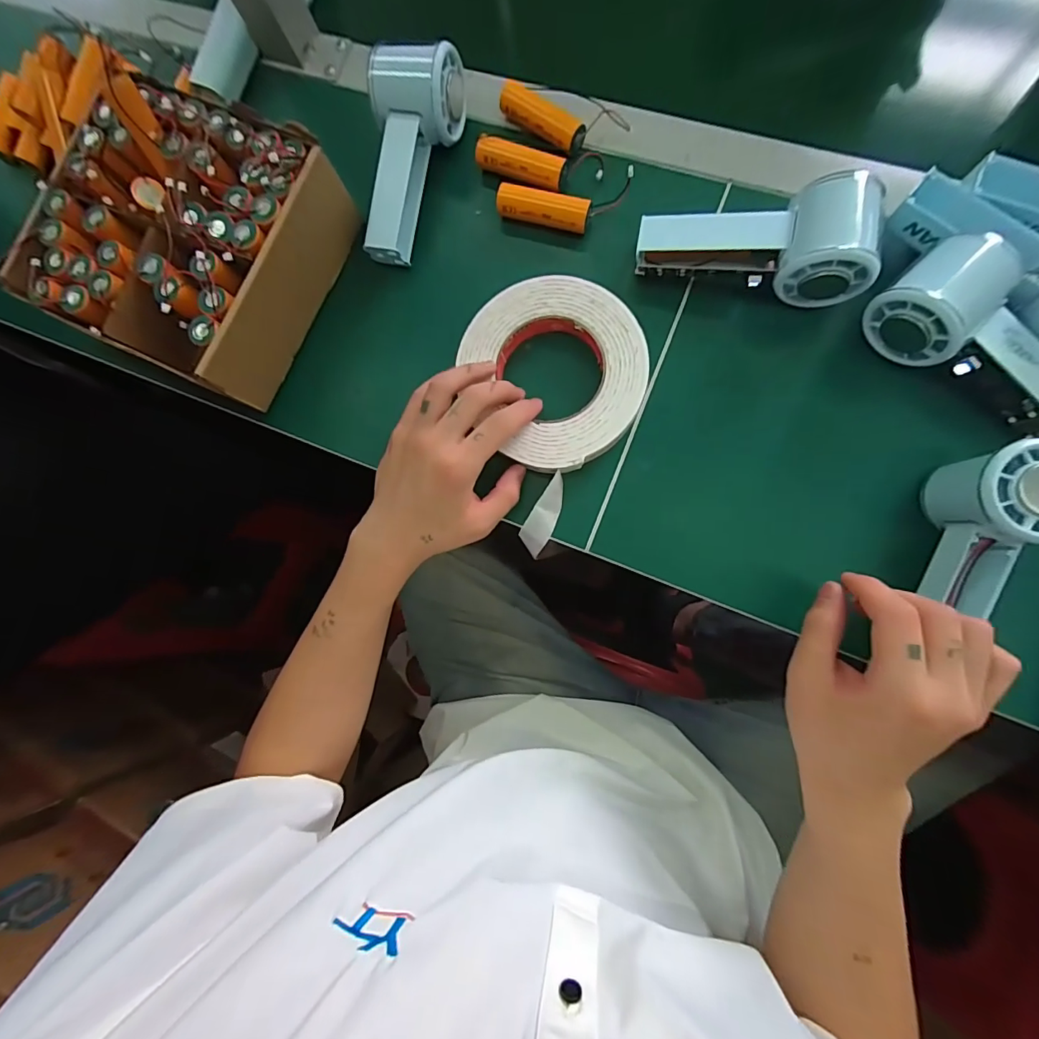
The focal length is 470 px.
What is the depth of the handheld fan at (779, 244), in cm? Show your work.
Edge pixels: (637, 271), (883, 216)
True size ≈ 17.3 cm
Size in the image = √((883 − 637)² + (271 − 216)²) = 252 px
Depth = focal length × true size ÷ size in the image = 470 × 17.3 ÷ 252 = 32.3 cm
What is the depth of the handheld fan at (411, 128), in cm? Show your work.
Edge pixels: (412, 44), (408, 267)
True size ≈ 17.3 cm
Size in the image = √((412 − 408)² + (267 − 44)²) = 223 px
Depth = focal length × true size ÷ size in the image = 470 × 17.3 ÷ 223 = 36.5 cm
